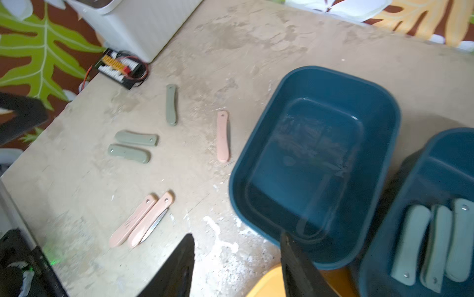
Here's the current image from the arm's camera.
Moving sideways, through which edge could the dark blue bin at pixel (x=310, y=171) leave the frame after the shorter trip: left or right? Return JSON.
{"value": "right"}

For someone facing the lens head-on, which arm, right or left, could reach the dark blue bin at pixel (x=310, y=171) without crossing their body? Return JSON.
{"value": "left"}

